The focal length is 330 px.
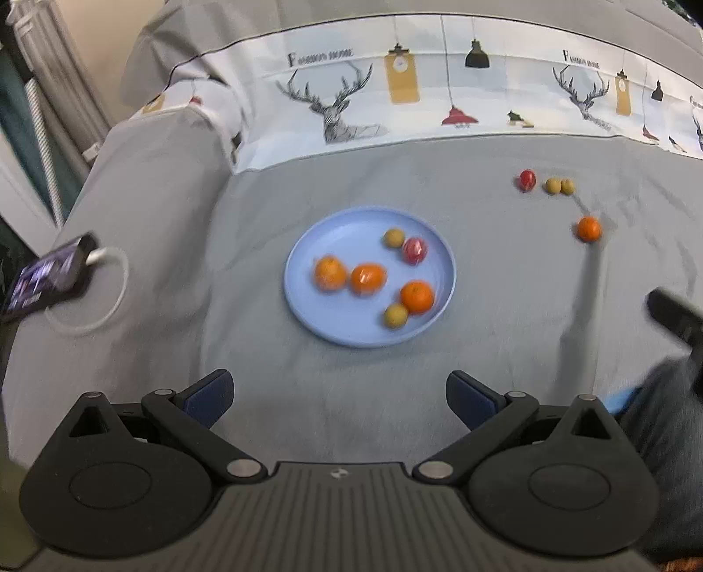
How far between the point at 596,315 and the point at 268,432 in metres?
0.398

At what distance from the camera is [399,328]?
338mm

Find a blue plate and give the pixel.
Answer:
[308,304]

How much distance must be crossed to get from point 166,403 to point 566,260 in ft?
1.499

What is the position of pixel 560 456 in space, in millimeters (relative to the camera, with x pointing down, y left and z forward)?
(36, -49, 54)

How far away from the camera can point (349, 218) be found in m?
0.426

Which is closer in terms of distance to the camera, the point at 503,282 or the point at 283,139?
the point at 503,282

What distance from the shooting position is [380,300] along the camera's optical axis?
36.8cm

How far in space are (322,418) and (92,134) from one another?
903 mm

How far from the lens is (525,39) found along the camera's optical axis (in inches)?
17.84

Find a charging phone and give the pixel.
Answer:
[44,277]

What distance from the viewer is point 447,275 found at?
361 mm

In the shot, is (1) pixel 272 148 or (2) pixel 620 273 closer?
(2) pixel 620 273

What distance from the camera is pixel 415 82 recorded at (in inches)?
21.61

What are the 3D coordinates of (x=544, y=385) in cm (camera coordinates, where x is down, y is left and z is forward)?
(9.6, -21.2, 28.6)

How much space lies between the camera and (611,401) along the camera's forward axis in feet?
0.827

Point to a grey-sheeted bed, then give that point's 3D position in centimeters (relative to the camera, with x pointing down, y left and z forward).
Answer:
(352, 185), at (-16.8, -1.6, 49.1)

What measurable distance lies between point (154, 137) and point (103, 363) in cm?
33.1

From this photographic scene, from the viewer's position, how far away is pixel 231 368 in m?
0.344
